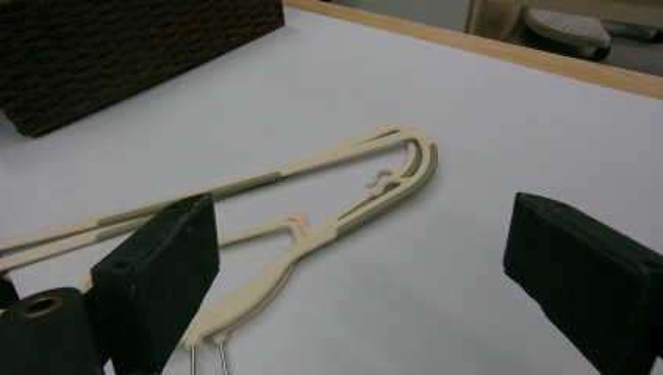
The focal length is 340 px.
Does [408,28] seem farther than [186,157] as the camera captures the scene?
Yes

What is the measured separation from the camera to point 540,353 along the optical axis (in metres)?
0.181

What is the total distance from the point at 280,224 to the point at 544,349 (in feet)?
0.591

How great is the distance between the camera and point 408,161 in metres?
0.292

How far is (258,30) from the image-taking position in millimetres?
501

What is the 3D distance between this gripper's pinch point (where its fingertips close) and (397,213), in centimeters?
15.0

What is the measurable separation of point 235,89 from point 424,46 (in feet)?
0.824

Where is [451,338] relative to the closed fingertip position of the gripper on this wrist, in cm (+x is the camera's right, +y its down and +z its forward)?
(5.9, 7.9, 7.8)

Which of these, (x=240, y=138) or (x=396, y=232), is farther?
(x=240, y=138)

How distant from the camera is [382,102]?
14.24 inches

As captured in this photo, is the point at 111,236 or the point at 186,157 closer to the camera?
the point at 111,236

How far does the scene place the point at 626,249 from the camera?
0.220 feet

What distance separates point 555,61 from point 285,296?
1.442 ft

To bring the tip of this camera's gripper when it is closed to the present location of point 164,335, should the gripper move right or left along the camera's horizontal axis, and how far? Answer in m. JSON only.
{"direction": "left", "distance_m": 0.043}

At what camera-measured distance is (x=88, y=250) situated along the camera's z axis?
0.835 ft

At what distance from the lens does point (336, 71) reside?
41.7 cm

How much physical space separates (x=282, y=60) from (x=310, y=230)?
0.289 meters

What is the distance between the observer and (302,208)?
0.267 meters

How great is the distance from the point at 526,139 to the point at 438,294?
0.588 ft

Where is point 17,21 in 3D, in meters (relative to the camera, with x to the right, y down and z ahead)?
(-0.290, -0.154, 0.315)

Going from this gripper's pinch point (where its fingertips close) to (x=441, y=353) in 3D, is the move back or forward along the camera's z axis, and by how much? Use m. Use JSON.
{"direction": "forward", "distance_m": 0.072}

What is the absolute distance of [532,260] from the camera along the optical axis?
3.43 inches

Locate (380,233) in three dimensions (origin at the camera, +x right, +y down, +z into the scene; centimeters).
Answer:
(3.6, 3.3, 24.4)

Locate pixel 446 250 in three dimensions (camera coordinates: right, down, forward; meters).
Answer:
(0.078, 0.043, 0.230)

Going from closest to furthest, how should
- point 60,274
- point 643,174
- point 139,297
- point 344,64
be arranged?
point 139,297, point 60,274, point 643,174, point 344,64

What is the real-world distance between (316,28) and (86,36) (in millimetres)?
297

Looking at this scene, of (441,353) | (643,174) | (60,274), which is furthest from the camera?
(643,174)
